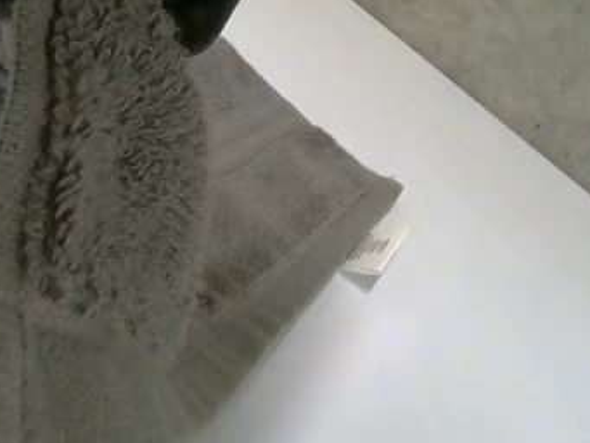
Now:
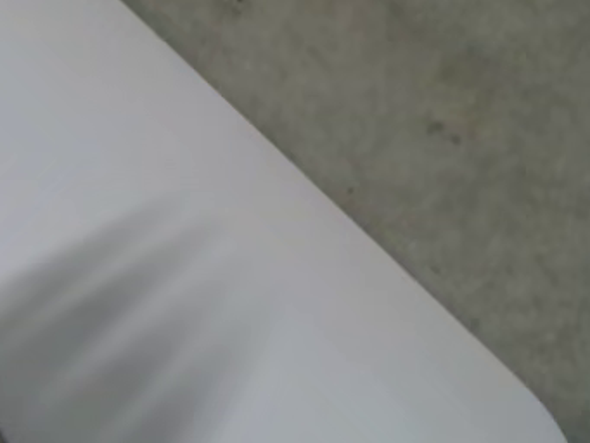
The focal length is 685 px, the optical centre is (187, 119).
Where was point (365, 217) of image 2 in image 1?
[554, 151]
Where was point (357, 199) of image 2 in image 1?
[544, 135]
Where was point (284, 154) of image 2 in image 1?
[469, 95]
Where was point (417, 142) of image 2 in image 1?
out of view
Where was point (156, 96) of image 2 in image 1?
[350, 47]
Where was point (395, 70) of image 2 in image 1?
[582, 8]
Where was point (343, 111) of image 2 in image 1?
[528, 51]
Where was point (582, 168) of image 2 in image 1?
out of view
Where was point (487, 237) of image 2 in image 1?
out of view
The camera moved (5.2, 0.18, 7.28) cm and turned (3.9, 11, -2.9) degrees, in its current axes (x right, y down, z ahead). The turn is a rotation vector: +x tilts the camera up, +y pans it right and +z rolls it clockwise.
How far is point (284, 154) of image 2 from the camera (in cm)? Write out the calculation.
Match in image 1: (469, 95)
Lens distortion: small
With the camera's turn undone = (469, 95) rotated by (-3.9, -11, 2.9) degrees = (325, 152)
Disparity in x = 325 - 284 = 41 px
Pixels from centre = 325 - 187 = 138 px
Depth = (focal length * move right - pixels from centre * move ahead) / disparity = (685 * 5.2 - 138 * 7.28) / 41 = (3562 - 1004.64) / 41 = 2557.36 / 41 = 62.4 cm
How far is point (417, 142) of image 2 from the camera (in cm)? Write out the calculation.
Match in image 1: out of view, so can't triangulate
Depth by eye ≈ 56.4 cm
